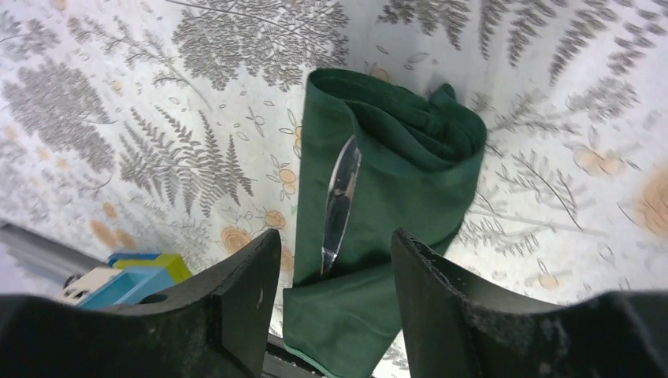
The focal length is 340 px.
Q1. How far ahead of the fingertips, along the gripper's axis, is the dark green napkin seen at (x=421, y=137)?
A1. 48 mm from the fingertips.

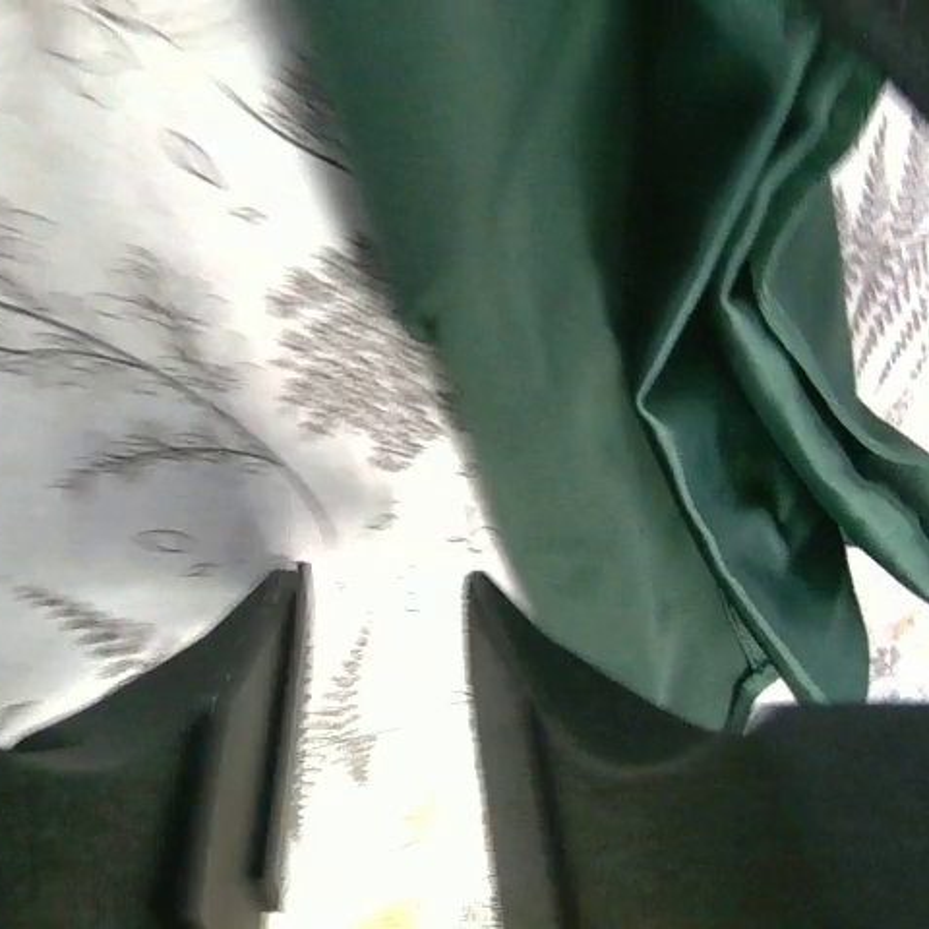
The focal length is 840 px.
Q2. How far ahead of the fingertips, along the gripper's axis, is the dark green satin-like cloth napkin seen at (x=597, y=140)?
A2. 67 mm from the fingertips.

